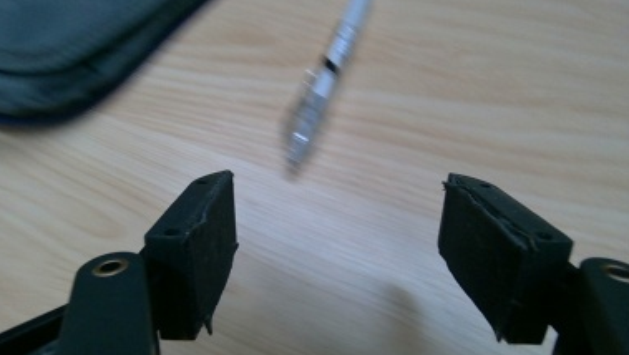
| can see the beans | No. |
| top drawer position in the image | Not in this picture. |
| sensor-to-spot at (467, 135) distance | 16 centimeters. |
| the spot at (311, 279) camera distance | 12 centimeters. |
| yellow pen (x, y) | Can't see any yellow pen. |
